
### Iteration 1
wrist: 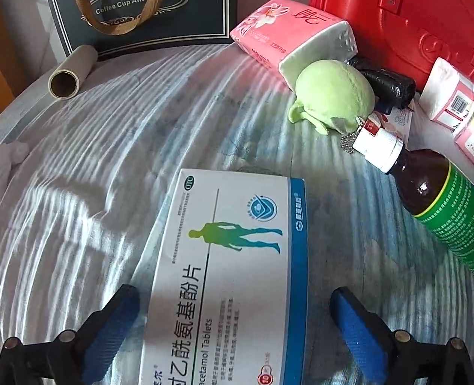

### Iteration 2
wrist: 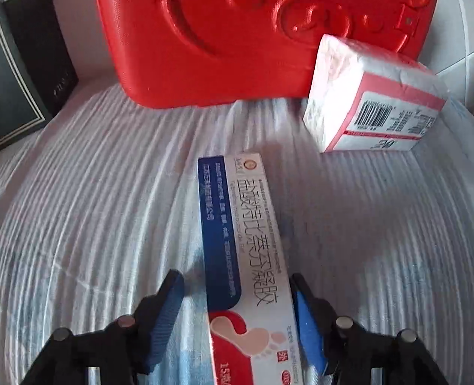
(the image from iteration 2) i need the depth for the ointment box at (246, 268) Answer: Looks like 11 centimetres.
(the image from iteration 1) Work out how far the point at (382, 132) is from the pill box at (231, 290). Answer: It's about 15 centimetres.
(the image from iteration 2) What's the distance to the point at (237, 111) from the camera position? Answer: The camera is 20 centimetres from the point at (237, 111).
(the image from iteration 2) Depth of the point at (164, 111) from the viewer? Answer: About 20 centimetres from the camera.
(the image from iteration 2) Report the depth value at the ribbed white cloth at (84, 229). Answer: Around 14 centimetres.
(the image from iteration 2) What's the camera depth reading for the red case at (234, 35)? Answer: Its depth is about 12 centimetres.
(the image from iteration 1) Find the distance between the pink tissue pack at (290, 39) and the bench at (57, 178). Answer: They're about 22 centimetres apart.
